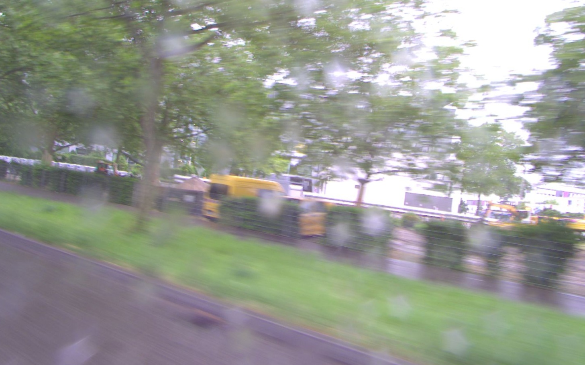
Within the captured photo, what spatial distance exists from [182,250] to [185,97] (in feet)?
43.6

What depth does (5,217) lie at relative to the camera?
31.1ft

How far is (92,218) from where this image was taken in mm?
12663

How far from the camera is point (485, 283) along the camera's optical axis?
33.7 feet

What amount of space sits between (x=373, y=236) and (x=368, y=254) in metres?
0.65

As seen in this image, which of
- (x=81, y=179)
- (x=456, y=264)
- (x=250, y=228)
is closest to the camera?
(x=456, y=264)

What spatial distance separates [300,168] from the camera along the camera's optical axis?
74.0ft

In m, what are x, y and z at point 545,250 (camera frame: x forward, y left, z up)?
(10.69, -7.15, -1.84)

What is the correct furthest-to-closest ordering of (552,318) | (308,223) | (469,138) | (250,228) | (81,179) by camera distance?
1. (81,179)
2. (308,223)
3. (250,228)
4. (469,138)
5. (552,318)

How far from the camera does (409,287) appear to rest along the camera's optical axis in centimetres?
762

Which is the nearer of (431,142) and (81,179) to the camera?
(431,142)

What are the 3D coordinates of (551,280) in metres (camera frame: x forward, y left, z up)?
(10.56, -7.27, -2.66)

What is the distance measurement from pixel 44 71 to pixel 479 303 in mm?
18228

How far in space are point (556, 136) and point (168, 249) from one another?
992 cm

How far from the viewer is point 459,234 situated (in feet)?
39.5

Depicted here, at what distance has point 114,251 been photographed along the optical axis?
722 cm

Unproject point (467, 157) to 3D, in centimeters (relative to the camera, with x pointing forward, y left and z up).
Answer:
(1689, -761, 103)

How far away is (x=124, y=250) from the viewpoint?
7300 mm

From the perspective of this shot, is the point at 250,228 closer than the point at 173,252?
No

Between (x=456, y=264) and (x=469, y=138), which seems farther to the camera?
(x=469, y=138)

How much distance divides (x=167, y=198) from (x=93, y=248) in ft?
42.7

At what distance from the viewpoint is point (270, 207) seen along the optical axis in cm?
1636

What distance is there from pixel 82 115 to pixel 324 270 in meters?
18.7
